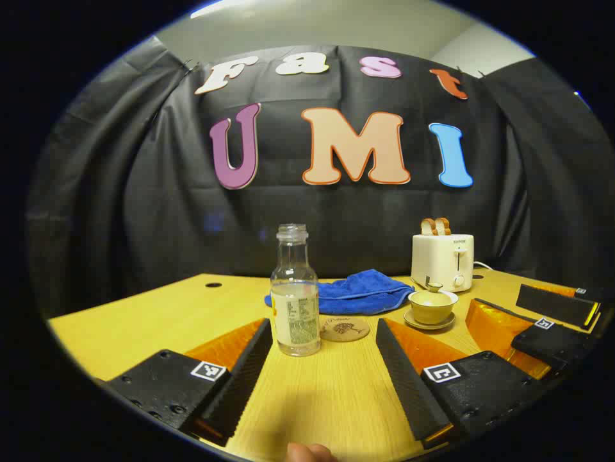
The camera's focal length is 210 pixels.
Q: In the actual world, the round coaster seen at (345, 328) is how far from the spot at pixel (425, 281)? Measure in cm. No need to be exact. Leave out the unit.
A: 28
Q: Is the blue cloth seen at (360, 291) or is the round coaster seen at (345, 328) the farther one from the camera?
A: blue cloth
Q: How far is the spot at pixel (406, 340) located from the blue cloth seen at (360, 291)? Measure in cm. No need to be exact. Leave out the unit.
A: 39
Q: In this photo, does the spot at pixel (216, 289) lie less than 100 cm from the point the shot was taken from? Return a boolean.
A: true
